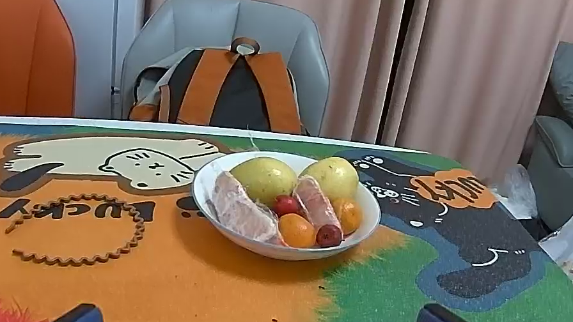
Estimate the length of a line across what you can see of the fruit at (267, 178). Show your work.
Actual span ≈ 5.1 cm
Endpoints: (252, 158), (280, 195)
Span in pixels = √((280 - 252)² + (195 - 158)²) = 46 px
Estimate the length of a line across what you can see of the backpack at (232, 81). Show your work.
Actual span ≈ 34.4 cm
Endpoints: (139, 74), (295, 87)
Span in pixels = √((295 - 139)² + (87 - 74)²) = 157 px
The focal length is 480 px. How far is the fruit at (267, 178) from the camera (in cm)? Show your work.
Depth = focal length · actual span / span in pixels = 480 · 5.1 / 46 = 53.2 cm
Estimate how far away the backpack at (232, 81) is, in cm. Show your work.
Depth = focal length · actual span / span in pixels = 480 · 34.4 / 157 = 105.2 cm
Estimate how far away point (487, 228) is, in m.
0.598
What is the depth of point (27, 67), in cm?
108.2
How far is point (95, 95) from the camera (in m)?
1.267
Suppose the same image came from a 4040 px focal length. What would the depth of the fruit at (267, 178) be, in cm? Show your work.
Depth = focal length · actual span / span in pixels = 4040 · 5.1 / 46 = 447.9 cm
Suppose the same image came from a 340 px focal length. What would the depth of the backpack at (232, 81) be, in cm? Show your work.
Depth = focal length · actual span / span in pixels = 340 · 34.4 / 157 = 74.5 cm
